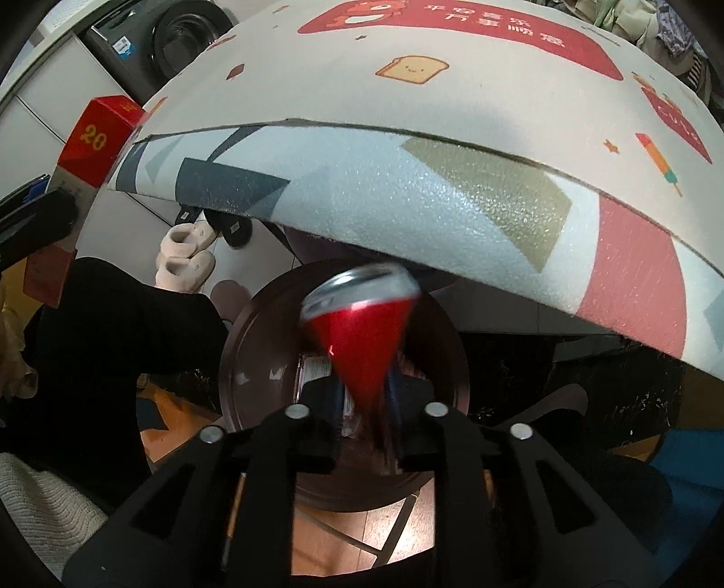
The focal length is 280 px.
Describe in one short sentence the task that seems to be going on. A red and silver object is being dropped into a round, dark brown bin.
Compute the depth of the spot at pixel (283,174) in camera coordinates. 13.9 cm
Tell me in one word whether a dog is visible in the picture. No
does the crushed red aluminium can at (360,326) sit further than 5 cm away from the lens
Write 1 for yes and 0 for no. 1
Work out how far the trash bin at (235,358) is from the camera's viewpoint. 28.0 cm
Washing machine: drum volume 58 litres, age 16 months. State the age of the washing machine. 16 months
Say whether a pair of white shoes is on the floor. Yes, there is.
Give the depth of the spot at (389,181) relative to the camera. 12.1 cm
